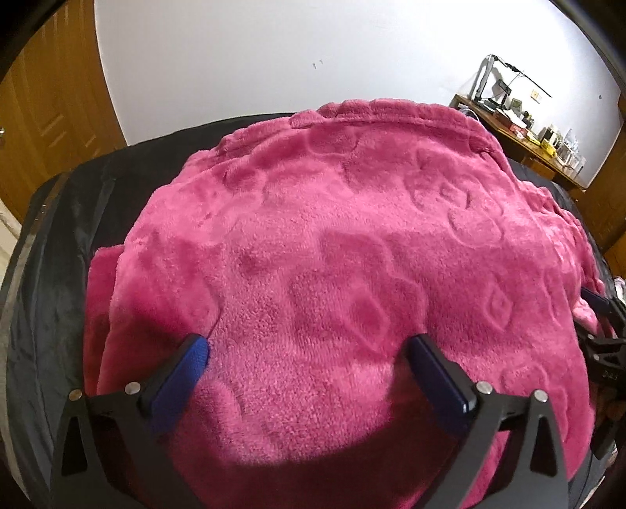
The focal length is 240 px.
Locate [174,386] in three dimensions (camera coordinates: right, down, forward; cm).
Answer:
(-5.2, 4.6, 7.1)

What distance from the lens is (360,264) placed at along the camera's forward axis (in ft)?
0.345

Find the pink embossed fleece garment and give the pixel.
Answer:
[344, 235]

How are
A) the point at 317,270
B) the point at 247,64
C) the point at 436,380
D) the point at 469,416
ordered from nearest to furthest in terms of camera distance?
the point at 469,416
the point at 436,380
the point at 317,270
the point at 247,64

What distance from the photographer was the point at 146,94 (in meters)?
0.878

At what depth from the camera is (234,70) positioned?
0.910 m

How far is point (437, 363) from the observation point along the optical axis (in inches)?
3.04

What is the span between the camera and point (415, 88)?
1059mm

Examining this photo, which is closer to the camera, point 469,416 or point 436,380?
point 469,416

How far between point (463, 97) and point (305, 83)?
105.5cm

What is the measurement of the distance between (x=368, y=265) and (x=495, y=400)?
0.078 metres

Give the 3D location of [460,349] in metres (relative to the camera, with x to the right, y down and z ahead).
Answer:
(0.065, 0.037, 0.086)

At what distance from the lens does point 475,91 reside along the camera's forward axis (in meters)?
1.002

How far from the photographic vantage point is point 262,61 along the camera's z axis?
89.0 centimetres

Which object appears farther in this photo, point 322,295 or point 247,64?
point 247,64

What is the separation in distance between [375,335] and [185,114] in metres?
1.551

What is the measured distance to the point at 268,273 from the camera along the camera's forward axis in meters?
0.106

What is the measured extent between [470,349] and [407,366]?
0.031 m
